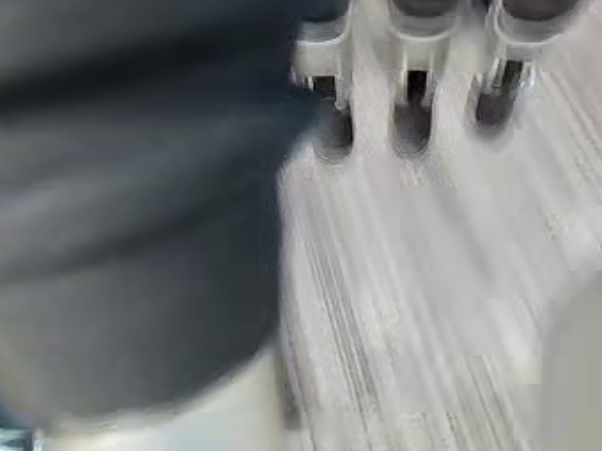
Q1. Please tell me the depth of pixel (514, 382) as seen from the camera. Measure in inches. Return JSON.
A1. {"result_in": 21.0}

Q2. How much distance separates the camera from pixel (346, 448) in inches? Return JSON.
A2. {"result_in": 24.8}

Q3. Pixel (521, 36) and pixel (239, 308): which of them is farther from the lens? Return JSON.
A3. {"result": "pixel (521, 36)"}

